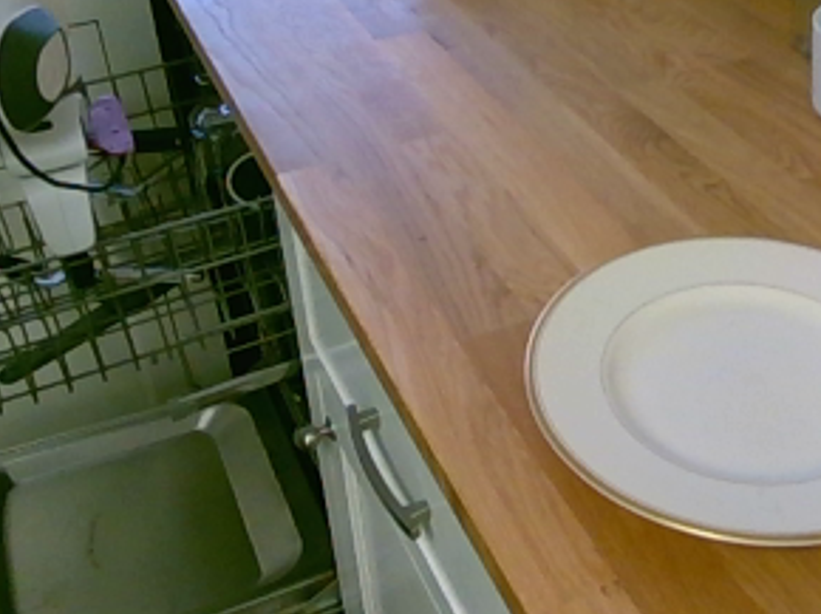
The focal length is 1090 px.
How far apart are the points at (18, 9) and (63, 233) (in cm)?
19.3
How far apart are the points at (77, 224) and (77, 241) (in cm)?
1.6
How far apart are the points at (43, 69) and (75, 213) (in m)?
0.142
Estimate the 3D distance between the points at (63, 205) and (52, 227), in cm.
2.2
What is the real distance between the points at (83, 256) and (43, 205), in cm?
14.2
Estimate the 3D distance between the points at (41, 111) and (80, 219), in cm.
12.2
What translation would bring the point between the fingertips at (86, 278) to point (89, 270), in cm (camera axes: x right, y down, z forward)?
0.9, -0.9, -1.5
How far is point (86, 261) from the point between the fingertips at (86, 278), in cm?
3.1
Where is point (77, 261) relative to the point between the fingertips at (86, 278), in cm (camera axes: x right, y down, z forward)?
0.5, -1.8, -2.8
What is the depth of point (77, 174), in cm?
90.6
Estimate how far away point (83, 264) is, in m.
1.033
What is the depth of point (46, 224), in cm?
90.3
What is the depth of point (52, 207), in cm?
90.0
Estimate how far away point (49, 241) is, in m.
0.911
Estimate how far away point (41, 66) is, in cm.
81.8
